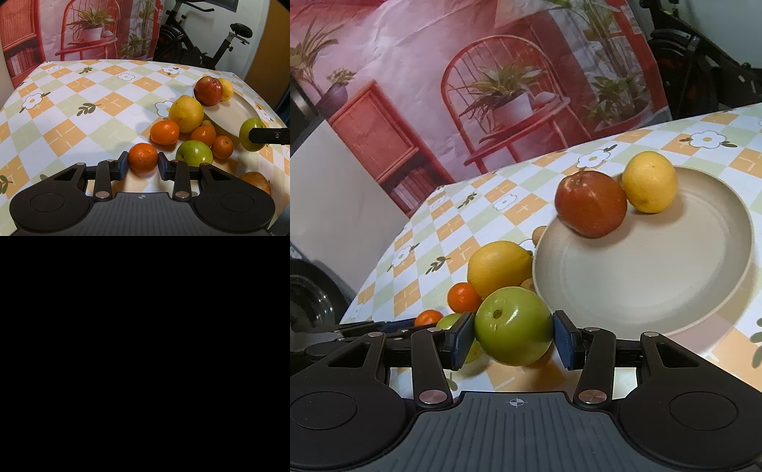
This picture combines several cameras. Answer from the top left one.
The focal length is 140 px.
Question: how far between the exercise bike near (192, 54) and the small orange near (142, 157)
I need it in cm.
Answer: 124.5 cm.

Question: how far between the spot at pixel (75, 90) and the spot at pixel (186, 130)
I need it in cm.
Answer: 23.4 cm.

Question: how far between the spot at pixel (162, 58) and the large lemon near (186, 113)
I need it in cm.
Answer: 130.9 cm.

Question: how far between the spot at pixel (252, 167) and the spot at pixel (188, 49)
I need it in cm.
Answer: 121.1 cm.

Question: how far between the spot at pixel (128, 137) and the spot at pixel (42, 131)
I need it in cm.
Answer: 14.5 cm.

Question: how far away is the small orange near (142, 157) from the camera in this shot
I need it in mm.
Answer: 137 mm.

